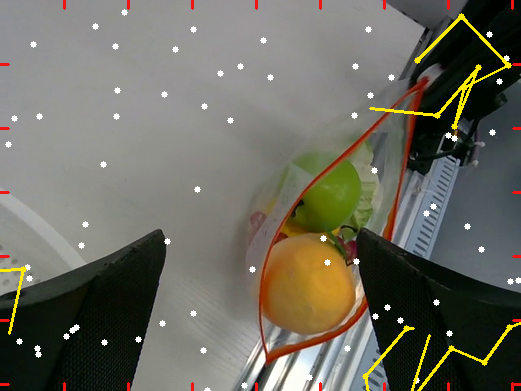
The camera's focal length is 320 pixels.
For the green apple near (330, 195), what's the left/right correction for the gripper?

For the green apple near (330, 195): 6.4 centimetres to the right.

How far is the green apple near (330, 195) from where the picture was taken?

Its depth is about 29.4 centimetres.

